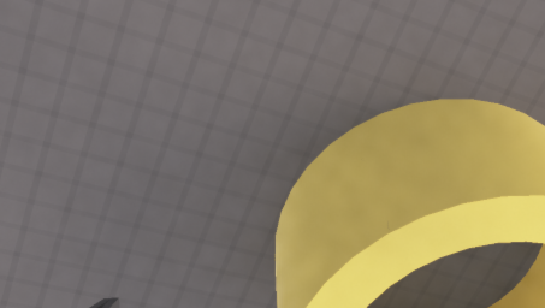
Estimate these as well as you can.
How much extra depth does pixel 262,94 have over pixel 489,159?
2.6 centimeters.
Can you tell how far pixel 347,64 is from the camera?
15.9 centimeters.
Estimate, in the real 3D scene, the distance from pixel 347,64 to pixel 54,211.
9.0 centimeters.
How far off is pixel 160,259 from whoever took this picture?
18.9 centimeters.
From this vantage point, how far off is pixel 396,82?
16.2 centimeters.
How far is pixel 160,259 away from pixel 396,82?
8.7 centimeters.
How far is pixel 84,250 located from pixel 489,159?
11.8 centimeters.
